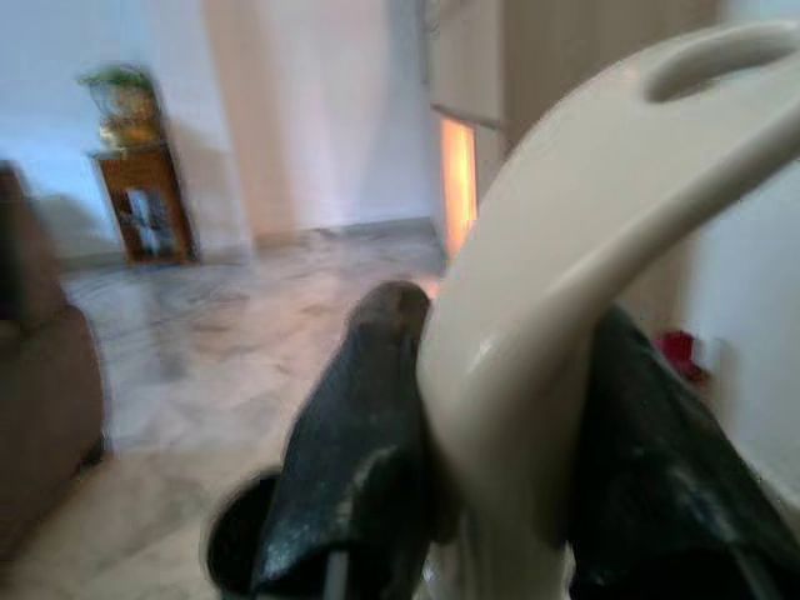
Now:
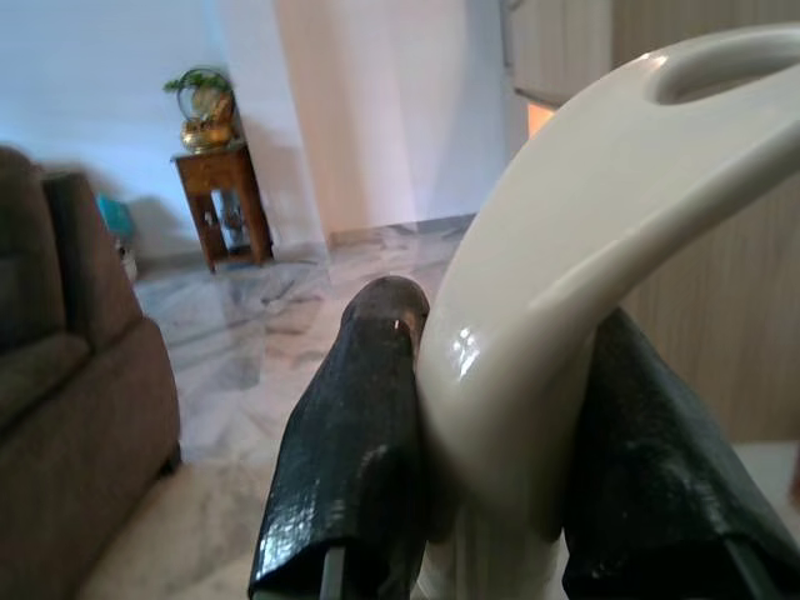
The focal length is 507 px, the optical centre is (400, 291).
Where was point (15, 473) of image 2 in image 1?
out of view
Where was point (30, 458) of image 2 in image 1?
out of view
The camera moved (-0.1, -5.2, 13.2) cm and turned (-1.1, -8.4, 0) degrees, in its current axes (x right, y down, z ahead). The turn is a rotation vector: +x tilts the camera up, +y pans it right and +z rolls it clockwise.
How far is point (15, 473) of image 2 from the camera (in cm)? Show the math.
In image 1: out of view, so can't triangulate
Depth ≈ 87.5 cm
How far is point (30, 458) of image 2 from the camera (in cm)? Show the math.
In image 1: out of view, so can't triangulate
Depth ≈ 89.9 cm
